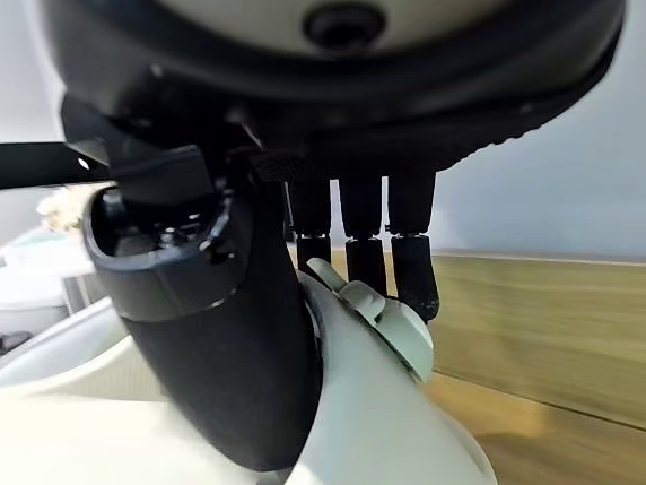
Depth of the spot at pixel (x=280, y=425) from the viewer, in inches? 2.8 in.
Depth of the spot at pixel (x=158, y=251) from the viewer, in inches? 2.2 in.
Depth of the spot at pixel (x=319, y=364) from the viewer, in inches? 3.0 in.
